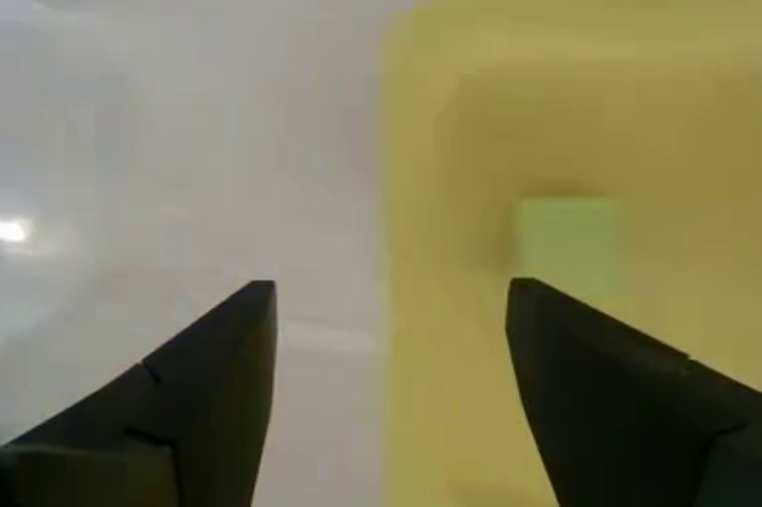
How much space is there between your fingertips and the yellow-green block?
10.4cm
